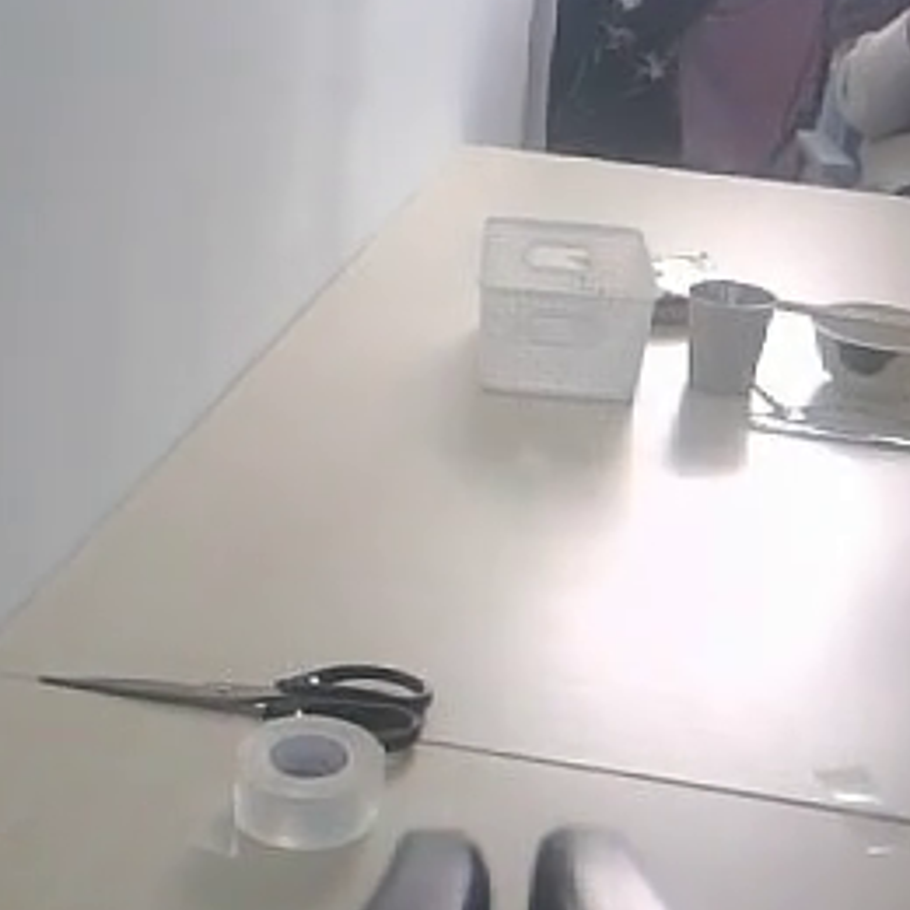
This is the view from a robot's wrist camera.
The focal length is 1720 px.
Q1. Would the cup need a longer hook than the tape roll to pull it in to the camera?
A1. yes

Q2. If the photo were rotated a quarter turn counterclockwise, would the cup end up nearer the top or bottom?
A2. top

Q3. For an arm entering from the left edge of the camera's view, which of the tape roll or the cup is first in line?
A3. the tape roll

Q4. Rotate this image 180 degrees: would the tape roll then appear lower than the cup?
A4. no

